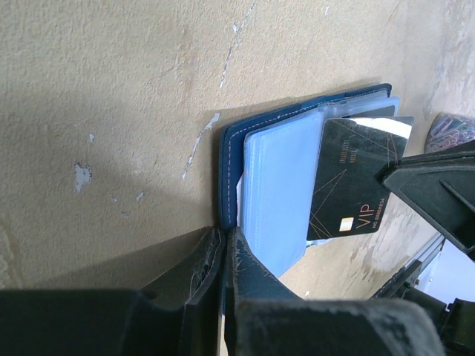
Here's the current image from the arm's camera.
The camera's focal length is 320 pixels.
Centering the tool tip on the dark card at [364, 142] calls for a sideways translation of 8.0 cm right.
The gripper's remaining advance to be level with the dark card is 6.3 cm.
